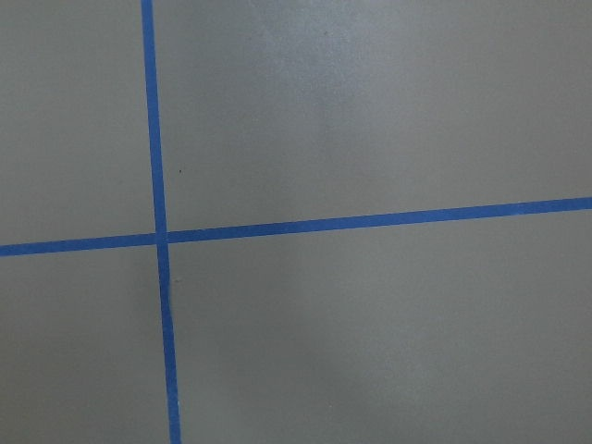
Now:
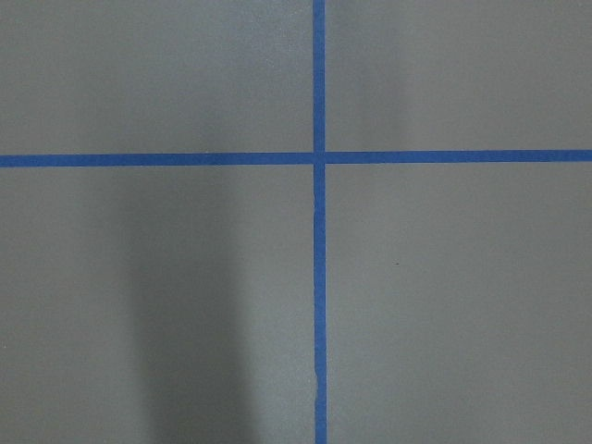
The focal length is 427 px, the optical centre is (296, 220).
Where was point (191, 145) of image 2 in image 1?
[499, 196]
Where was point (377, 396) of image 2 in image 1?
out of view
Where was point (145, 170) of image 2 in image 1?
[456, 223]
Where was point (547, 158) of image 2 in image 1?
out of view
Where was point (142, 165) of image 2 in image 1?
[453, 218]
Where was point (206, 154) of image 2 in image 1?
[516, 203]
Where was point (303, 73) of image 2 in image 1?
out of view
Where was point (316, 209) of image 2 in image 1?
out of view
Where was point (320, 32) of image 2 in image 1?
out of view
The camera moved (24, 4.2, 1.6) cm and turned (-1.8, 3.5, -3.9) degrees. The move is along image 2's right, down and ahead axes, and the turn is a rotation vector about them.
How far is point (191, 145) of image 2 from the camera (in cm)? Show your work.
Same point in image 1: (499, 196)
Lens distortion: small
With the camera's turn undone = (499, 196) rotated by (1.8, -3.5, 3.9) degrees = (470, 196)
Shift in x = 470 - 191 = 279 px
Pixels from centre = 470 - 296 = 174 px
Depth = (focal length * move right - pixels from centre * move ahead) / shift = (427 * 24 - 174 * 1.6) / 279 = (10248 - 278.4) / 279 = 9969.6 / 279 = 35.7 cm
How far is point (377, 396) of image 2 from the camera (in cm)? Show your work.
Same point in image 1: out of view, so can't triangulate
Depth ~ 36.5 cm
